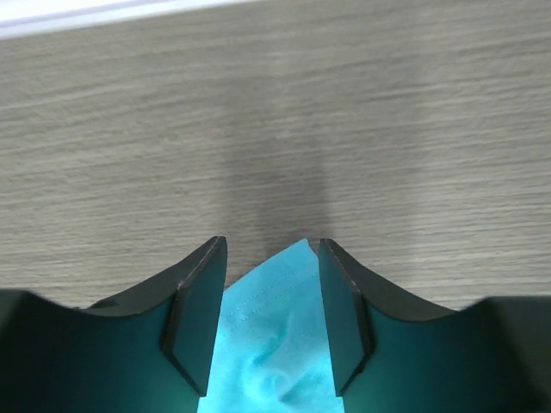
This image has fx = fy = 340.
The sky-blue t-shirt located at (275, 344) is how far from the camera?
[A] 3.8 centimeters [B] 36.0 centimeters [C] 17.1 centimeters [D] 8.1 centimeters
Answer:
C
